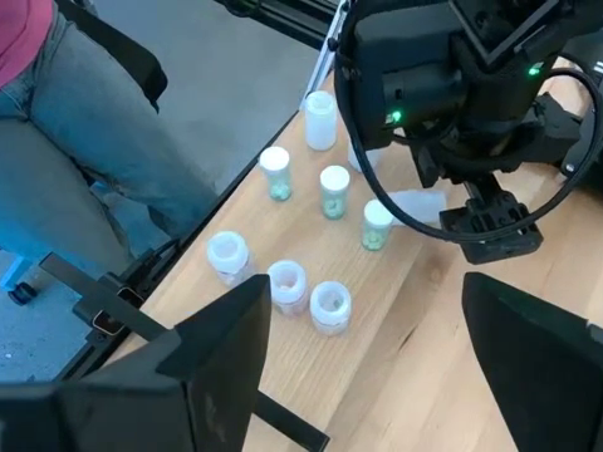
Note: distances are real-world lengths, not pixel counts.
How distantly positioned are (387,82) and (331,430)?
309 mm

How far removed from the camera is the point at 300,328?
1.217ft

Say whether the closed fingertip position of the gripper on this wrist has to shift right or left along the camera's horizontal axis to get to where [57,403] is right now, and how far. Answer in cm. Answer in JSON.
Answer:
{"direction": "left", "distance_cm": 4.3}

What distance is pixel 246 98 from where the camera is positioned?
1698mm

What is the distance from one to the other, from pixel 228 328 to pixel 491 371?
64 millimetres

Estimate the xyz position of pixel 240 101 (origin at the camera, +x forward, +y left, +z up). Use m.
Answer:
(1.697, 0.247, 0.519)

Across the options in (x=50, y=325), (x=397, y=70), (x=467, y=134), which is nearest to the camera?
(x=397, y=70)

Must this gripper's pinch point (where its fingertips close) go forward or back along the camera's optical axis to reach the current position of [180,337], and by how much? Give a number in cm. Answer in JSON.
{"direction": "back", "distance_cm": 3.6}

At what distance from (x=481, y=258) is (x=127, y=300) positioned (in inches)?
12.56

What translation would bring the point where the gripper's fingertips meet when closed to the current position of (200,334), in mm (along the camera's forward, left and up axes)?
(-36, 39, -1)

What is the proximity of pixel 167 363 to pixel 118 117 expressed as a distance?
738mm

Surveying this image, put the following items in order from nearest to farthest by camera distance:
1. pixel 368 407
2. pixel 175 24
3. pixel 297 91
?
pixel 368 407 < pixel 297 91 < pixel 175 24

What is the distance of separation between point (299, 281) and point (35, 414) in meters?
0.293

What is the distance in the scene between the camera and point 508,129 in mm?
253

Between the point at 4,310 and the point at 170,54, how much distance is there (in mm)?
1200

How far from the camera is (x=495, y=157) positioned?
0.284m

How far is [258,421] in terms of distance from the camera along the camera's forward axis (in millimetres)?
378

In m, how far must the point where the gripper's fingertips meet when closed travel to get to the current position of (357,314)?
0.274

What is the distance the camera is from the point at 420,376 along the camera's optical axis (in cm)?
38.4

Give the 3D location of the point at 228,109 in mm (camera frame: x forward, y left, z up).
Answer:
(1677, 294, 475)

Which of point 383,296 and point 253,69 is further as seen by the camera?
point 253,69

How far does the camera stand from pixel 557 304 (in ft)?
1.322

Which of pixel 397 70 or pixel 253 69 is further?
pixel 253 69

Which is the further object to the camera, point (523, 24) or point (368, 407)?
point (368, 407)

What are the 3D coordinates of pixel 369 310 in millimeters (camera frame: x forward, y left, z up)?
(373, -65, -79)

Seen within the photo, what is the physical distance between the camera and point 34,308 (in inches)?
53.11

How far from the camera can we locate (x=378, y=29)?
206mm
